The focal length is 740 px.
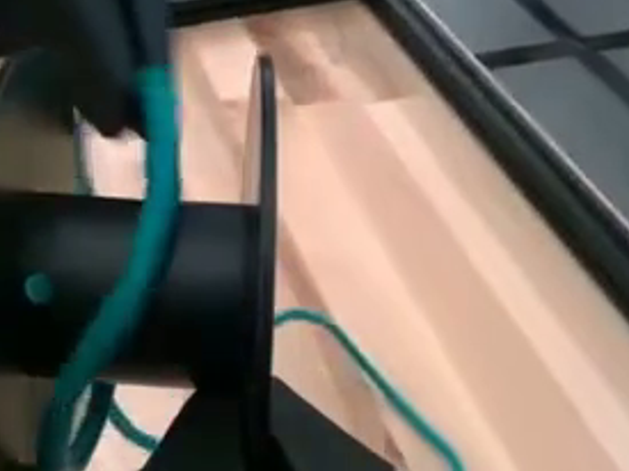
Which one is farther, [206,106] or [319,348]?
[206,106]

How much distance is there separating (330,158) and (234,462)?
405 millimetres

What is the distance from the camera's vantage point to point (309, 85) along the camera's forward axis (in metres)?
0.522

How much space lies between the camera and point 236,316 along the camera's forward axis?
0.358 ft

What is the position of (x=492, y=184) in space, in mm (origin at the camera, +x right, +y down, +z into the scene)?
(102, -29, 469)

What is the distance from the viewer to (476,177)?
47.3 centimetres

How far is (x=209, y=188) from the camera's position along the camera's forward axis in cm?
44.2

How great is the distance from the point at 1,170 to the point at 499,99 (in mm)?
434

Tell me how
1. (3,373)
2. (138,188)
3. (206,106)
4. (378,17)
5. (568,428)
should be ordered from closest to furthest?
1. (3,373)
2. (568,428)
3. (138,188)
4. (206,106)
5. (378,17)

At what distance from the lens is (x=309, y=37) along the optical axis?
0.565 m

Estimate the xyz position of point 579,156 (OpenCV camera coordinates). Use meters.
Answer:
(0.568, -0.168, 1.796)

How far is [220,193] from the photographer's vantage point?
1.449 feet

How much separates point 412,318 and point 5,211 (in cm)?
30.5

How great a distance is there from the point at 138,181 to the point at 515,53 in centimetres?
179.4

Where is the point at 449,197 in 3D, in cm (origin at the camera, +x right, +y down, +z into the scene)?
(7.5, -2.1, 45.8)

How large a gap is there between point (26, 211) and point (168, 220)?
0.075 ft

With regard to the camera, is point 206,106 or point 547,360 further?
point 206,106

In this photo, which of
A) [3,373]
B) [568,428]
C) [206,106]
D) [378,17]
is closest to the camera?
[3,373]

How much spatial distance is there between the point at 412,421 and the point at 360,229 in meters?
0.123

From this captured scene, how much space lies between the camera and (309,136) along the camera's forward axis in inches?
19.10

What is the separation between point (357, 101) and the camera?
51.4 cm

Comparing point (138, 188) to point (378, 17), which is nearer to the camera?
point (138, 188)

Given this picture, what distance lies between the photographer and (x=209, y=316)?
4.31 inches
